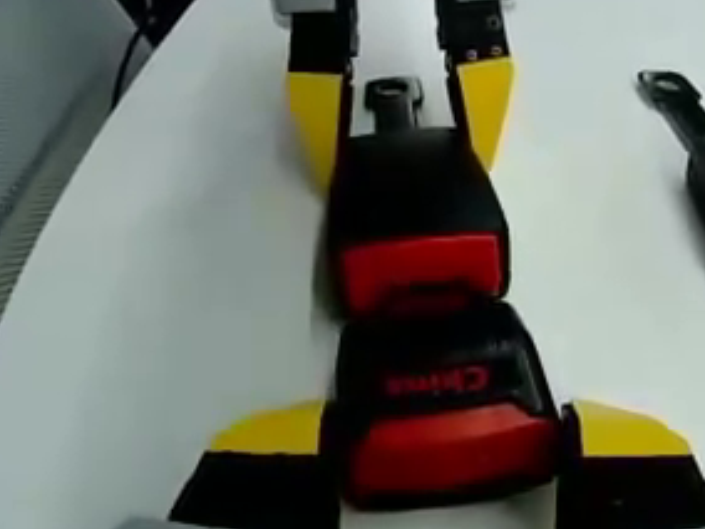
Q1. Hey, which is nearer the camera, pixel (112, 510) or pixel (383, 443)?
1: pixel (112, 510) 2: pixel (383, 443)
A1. 2: pixel (383, 443)

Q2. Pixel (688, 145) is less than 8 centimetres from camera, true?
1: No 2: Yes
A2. 1: No

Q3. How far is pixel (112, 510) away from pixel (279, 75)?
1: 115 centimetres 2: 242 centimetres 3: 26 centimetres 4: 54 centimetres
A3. 3: 26 centimetres

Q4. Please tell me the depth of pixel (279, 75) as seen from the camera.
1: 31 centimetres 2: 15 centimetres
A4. 1: 31 centimetres

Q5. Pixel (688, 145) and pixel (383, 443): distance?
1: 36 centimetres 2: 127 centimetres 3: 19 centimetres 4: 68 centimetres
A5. 3: 19 centimetres

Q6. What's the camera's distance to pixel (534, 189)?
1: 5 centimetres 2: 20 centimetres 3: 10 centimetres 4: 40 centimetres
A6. 2: 20 centimetres

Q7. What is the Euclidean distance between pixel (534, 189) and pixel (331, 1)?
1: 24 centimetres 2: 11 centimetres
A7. 2: 11 centimetres

